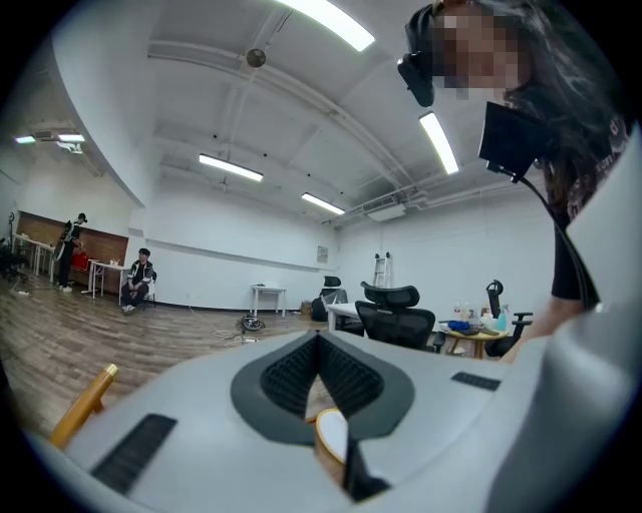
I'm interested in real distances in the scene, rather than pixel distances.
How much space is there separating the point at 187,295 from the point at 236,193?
2880 millimetres

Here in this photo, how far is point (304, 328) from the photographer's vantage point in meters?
3.038

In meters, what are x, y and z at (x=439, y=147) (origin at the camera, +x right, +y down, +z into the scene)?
(1.618, -1.477, 1.449)

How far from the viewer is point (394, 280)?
3.687 metres

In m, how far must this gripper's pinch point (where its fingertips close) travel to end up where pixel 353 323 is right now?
2.051

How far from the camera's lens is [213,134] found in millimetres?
2028

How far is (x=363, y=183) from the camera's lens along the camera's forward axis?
3425mm

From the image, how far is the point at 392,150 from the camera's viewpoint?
2.462 metres

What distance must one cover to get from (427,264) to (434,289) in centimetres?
59.9

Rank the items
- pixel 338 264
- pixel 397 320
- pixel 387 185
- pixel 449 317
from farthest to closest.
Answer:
pixel 338 264 → pixel 387 185 → pixel 449 317 → pixel 397 320

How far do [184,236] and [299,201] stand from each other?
3.188 metres

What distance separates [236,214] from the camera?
11.910 ft

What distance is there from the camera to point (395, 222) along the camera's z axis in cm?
395.3

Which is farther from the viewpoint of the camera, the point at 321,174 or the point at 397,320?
the point at 321,174

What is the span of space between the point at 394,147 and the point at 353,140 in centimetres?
91.1

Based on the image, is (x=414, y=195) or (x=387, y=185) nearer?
(x=414, y=195)

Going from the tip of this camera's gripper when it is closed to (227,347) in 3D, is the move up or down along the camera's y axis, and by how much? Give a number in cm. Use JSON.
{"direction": "down", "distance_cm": 117.2}

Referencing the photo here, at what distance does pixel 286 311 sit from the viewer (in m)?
4.353

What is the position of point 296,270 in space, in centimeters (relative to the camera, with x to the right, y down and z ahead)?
(-71.8, 40.2, 464.9)

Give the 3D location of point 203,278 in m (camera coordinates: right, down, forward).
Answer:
(-2.832, 0.511, 3.145)

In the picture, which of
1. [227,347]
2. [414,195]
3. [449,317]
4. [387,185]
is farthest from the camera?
[387,185]

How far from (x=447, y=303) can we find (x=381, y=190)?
3104 mm

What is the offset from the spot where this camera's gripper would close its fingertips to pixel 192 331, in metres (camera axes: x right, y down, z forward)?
(-2.048, 1.137, 1.747)

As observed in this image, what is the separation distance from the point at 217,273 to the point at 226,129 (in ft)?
10.314

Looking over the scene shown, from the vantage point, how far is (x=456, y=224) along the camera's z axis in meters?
2.651

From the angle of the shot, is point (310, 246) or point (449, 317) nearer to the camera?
point (449, 317)

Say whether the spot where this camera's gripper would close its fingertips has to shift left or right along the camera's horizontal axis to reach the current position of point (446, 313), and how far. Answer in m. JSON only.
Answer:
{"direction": "right", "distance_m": 2.683}
